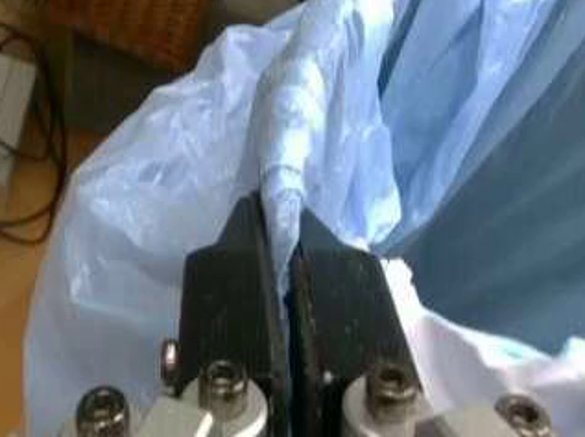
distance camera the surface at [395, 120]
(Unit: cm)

22.0 centimeters

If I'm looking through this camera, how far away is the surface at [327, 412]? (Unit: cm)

9.5 centimeters

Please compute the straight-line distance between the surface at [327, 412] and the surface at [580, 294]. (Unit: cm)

20.4 centimeters

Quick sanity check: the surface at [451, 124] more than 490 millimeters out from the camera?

nope

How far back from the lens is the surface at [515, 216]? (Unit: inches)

10.4 inches

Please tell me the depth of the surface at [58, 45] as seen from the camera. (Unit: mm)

1260 millimeters

